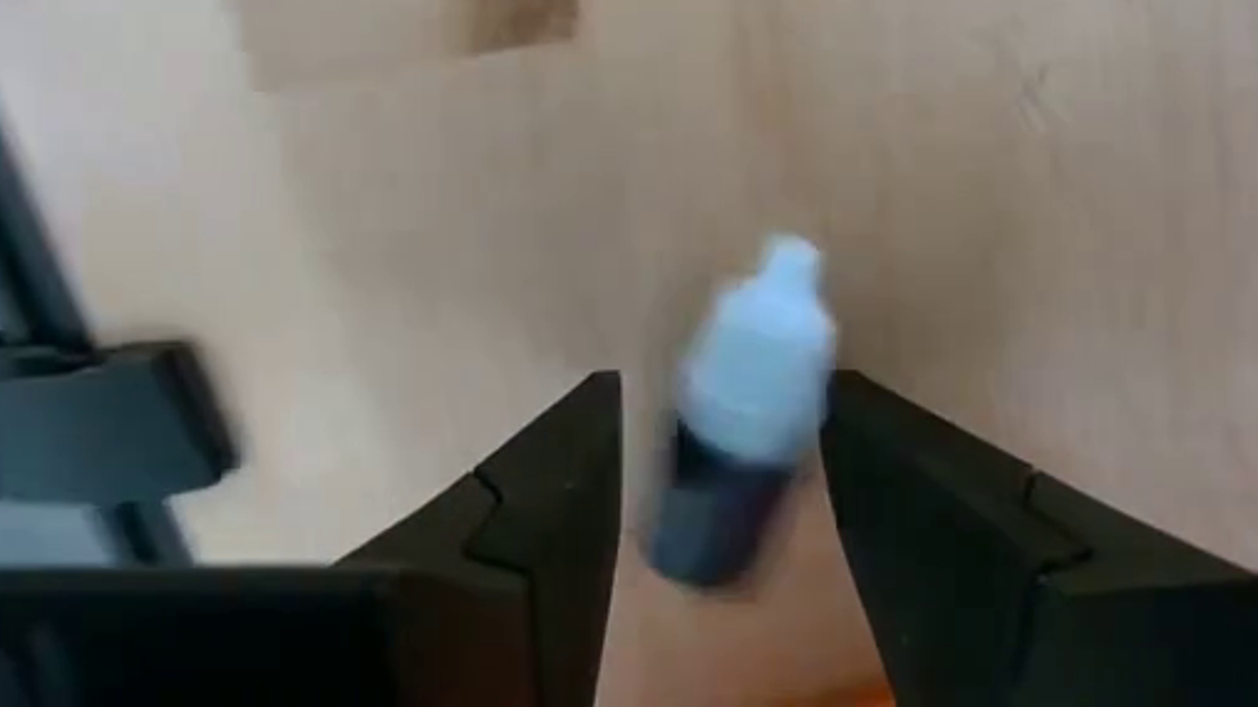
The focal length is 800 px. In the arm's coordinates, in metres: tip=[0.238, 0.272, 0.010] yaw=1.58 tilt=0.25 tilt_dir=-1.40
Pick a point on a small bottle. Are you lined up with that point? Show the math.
Small bottle: at (740, 410)
Spot straight below the gripper: (717, 400)
Error right in the image ≈ 0.003 m
Error up in the image ≈ 0.001 m
Image right, in the arm's axes = (cos(yaw), sin(yaw)) = (cos(1.58), sin(1.58)) = (-0.009, 1.000)
Image up, in the arm's axes = (-sin(yaw), cos(yaw)) = (-1.000, -0.009)
Move = error right * image right + error up * image up = 0.003 * (-0.009, 1.000) + 0.001 * (-1.000, -0.009) = (-0.001, 0.003) m
Goal = tip + move = (0.238, 0.272) + (-0.001, 0.003) = (0.237, 0.275) m
Length of the move = sqrt((-0.001)^2 + 0.003^2) = 0.003 m
Lined up (within 0.02 m)? 0.003 < 0.02, so yes
